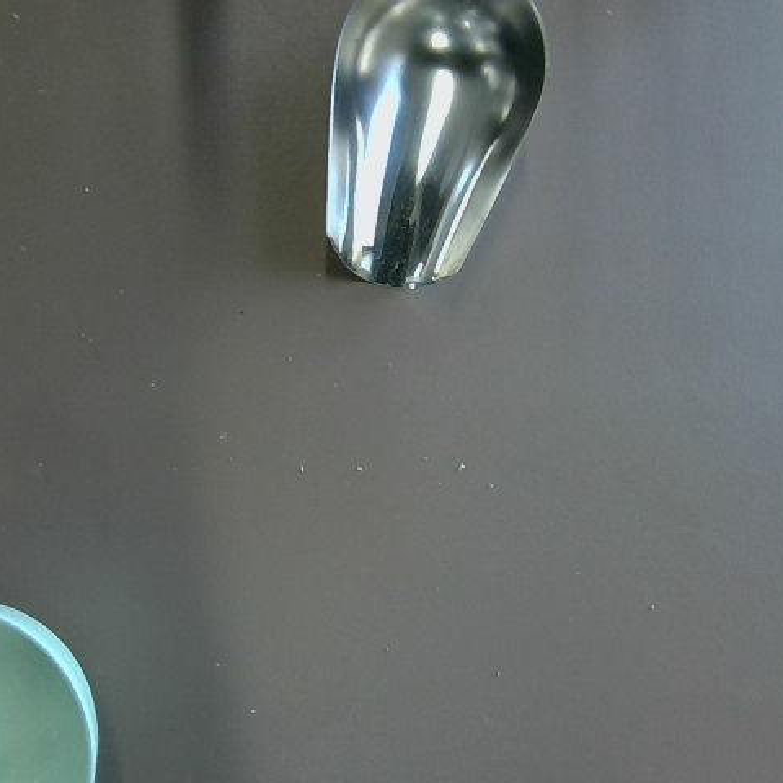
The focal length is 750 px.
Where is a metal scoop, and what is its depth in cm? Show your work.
Position in the image: (433, 131)
Edge pixels: (328, 140), (521, 145)
Apparent size = √((521 - 328)² + (145 - 140)²) = 193 px
Physical size ≈ 9.1 cm
Distance from the camera = focal length × physical size / apparent size = 750 × 9.1 / 193 = 35.4 cm
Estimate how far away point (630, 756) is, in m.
0.383
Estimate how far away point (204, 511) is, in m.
0.374
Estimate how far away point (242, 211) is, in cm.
37.6
